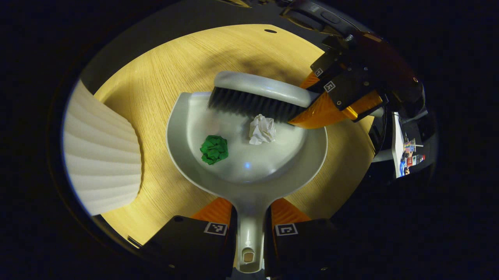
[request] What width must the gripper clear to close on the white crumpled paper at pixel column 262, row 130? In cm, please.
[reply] 3.3 cm
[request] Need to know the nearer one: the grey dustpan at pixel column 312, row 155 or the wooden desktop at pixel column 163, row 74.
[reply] The grey dustpan is nearer the lens.
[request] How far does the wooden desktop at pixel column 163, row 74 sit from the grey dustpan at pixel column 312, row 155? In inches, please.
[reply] I'd say 13.6 in.
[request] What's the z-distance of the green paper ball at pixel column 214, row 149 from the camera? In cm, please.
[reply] It's about 14.9 cm away.
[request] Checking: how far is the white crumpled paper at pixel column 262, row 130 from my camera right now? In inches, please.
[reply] The camera is 6.2 in from the white crumpled paper at pixel column 262, row 130.
